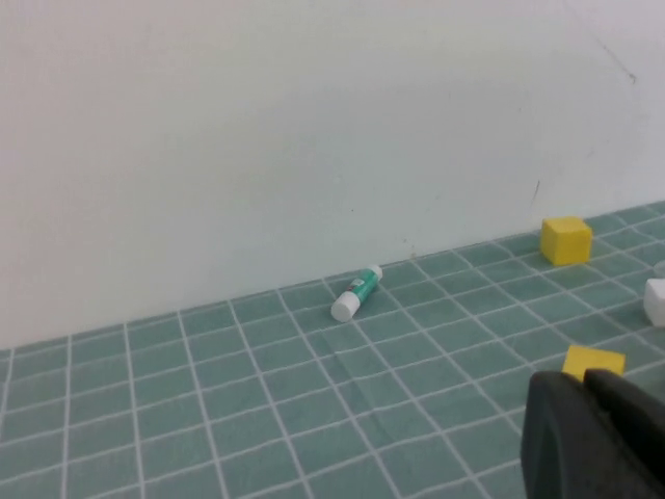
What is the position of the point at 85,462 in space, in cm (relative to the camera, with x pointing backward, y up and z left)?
(-43.1, -13.9, 16.8)

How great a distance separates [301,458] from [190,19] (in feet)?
1.164

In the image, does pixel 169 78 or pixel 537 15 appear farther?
pixel 537 15

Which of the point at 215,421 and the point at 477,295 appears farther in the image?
the point at 477,295

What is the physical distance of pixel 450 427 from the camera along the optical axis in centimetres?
43.2

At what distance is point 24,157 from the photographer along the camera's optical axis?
1.702ft

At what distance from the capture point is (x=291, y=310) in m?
0.600

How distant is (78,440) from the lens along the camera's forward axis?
17.86 inches

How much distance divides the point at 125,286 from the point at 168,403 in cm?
15.4

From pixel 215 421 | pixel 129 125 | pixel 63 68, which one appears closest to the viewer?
pixel 215 421

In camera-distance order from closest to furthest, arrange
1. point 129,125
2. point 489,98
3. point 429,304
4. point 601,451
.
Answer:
point 601,451 < point 129,125 < point 429,304 < point 489,98

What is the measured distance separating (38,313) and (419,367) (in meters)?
0.344

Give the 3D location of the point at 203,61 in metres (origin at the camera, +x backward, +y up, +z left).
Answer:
(-0.535, 0.164, 0.110)

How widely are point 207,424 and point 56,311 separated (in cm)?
21.6

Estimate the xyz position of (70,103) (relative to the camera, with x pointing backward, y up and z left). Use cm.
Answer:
(-51.4, 12.4, 21.3)

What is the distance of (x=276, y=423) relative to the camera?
1.482ft

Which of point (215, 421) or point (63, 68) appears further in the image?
point (63, 68)

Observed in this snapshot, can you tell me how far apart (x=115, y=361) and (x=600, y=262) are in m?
0.471

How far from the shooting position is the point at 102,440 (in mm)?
450

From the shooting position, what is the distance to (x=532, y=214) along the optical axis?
717 millimetres

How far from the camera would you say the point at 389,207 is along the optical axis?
0.652 m

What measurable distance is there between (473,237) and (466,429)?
31.3cm

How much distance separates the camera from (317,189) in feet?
2.023
